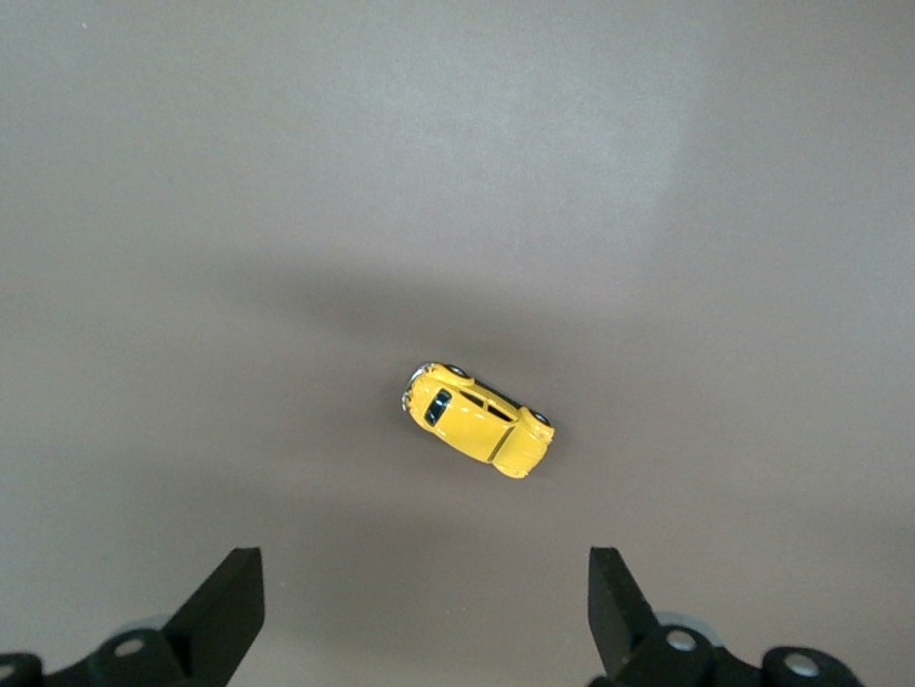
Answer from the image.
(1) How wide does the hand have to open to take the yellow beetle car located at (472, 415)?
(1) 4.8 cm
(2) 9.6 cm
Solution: 1
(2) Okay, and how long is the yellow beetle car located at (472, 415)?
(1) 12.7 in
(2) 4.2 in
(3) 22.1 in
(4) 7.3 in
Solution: 2
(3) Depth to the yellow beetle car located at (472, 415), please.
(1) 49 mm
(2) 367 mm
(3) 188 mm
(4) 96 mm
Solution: 2
